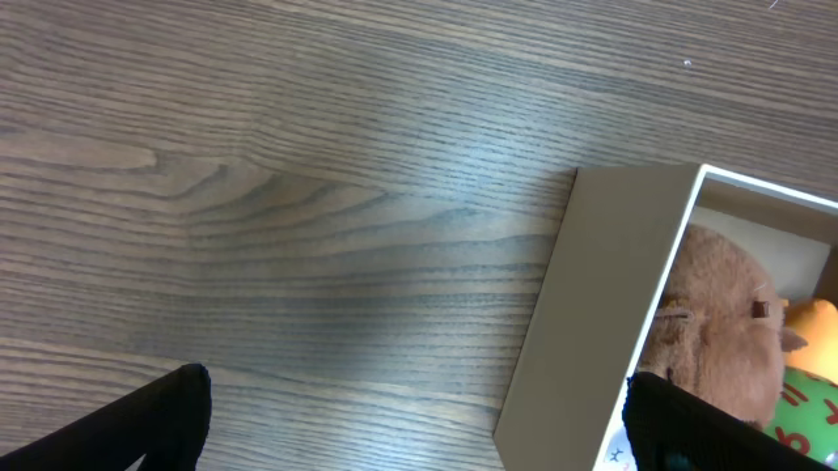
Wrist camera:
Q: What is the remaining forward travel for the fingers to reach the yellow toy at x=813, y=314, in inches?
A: The yellow toy at x=813, y=314: 4.9 in.
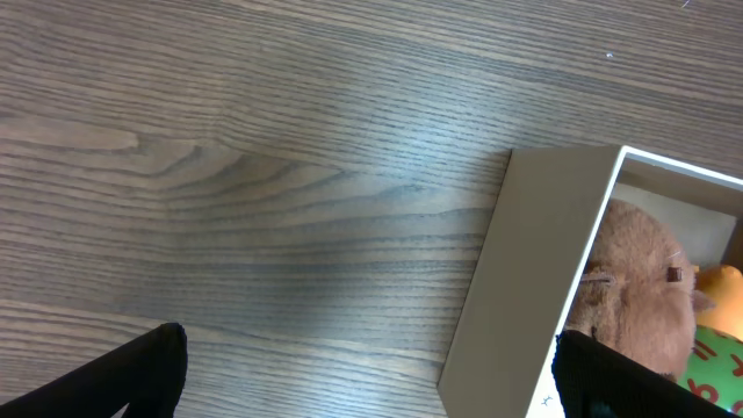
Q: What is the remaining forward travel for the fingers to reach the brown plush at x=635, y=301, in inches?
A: The brown plush at x=635, y=301: 2.5 in.
